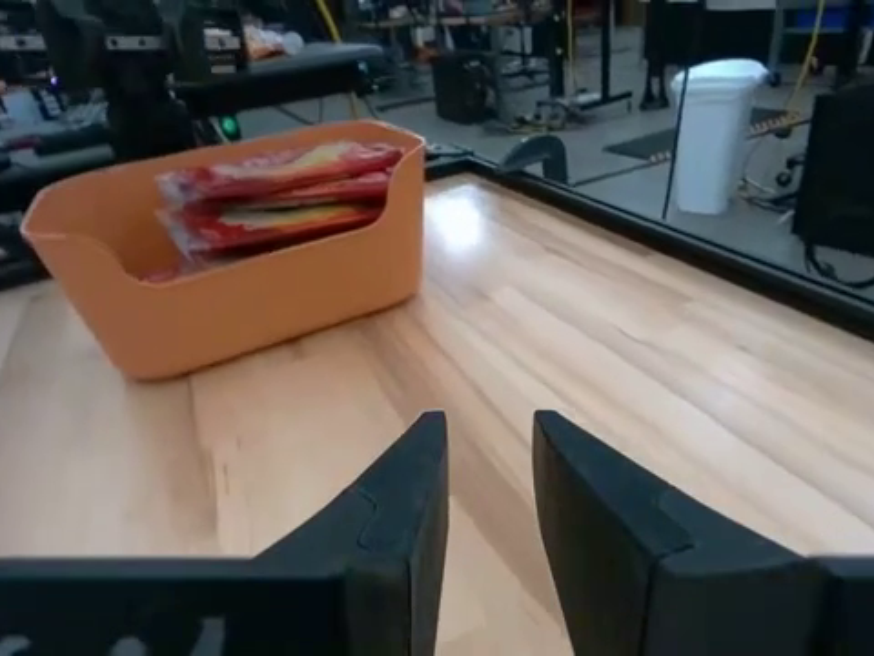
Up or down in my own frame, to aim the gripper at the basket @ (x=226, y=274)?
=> down
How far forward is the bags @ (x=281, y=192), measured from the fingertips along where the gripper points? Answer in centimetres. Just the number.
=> 33.8
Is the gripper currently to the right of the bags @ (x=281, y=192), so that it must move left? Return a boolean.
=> True
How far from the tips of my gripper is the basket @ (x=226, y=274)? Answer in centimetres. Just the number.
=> 31.9
